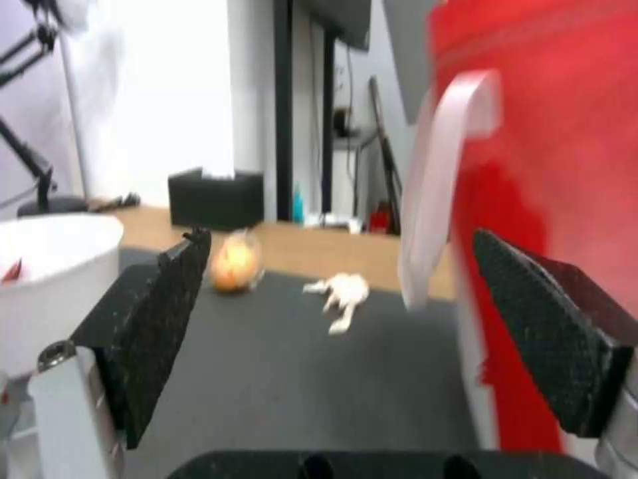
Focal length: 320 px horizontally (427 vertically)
How far away does the grey mat located at (280, 373) sit from the point where this was shot (cm)? Return JSON.
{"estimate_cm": 38.9}
Please tell me the depth of the spot at pixel (486, 44) as seen from the camera. (Unit: cm) Return JSON.
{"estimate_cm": 17.0}
Which of the spot at pixel (156, 218) and the spot at pixel (52, 311) is at the front, depth-wise? Return JSON.
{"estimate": "spot at pixel (52, 311)"}
I'd like to know the distance between the grey mat located at (280, 373) and the spot at pixel (505, 77). (Unit: cm) Return JSON.
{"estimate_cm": 32.3}
Pick the nearer of the spot at pixel (505, 77) and the spot at pixel (480, 238). Return JSON.
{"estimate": "spot at pixel (480, 238)"}
Roughly how much farther back than the spot at pixel (342, 246) is the spot at pixel (172, 168) (cm)? Return JSON.
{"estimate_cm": 20.0}
Measure the straight-line distance from the spot at pixel (52, 311) to the spot at pixel (156, 218). (Unit: cm) Return JSON.
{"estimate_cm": 52.4}
